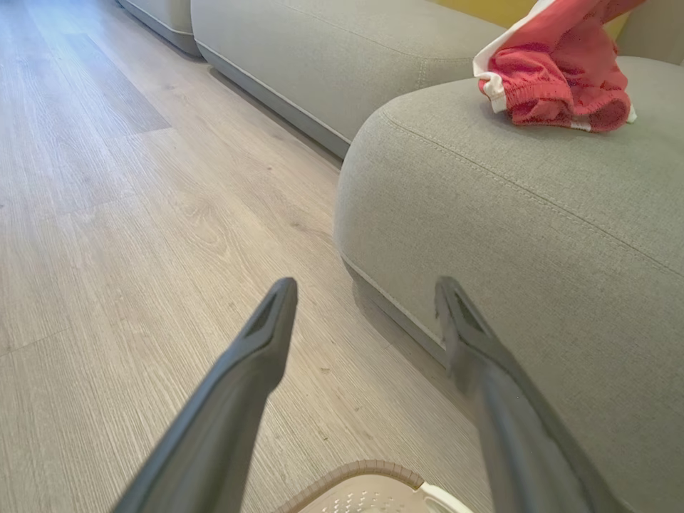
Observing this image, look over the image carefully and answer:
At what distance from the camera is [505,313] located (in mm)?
341

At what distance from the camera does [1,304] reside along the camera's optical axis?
1.918ft

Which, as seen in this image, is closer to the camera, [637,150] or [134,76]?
[637,150]

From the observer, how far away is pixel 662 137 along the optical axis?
0.349m

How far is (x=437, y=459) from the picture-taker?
1.487 feet

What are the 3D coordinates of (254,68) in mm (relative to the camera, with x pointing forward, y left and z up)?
(1090, 276, 589)

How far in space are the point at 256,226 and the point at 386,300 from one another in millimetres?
381

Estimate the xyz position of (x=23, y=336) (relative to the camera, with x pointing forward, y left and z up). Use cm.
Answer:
(54.6, 47.5, -12.0)

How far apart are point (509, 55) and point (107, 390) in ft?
2.121

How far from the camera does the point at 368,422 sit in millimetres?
484

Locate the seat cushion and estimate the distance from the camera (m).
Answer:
(563,235), 0.285 m

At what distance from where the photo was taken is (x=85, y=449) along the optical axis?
444mm

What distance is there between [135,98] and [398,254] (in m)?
1.205

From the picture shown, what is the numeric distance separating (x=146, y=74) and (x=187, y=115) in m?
0.428

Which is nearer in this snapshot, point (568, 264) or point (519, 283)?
point (568, 264)

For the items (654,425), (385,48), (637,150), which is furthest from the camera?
(385,48)

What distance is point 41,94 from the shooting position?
1165 millimetres

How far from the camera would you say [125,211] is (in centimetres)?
77.4
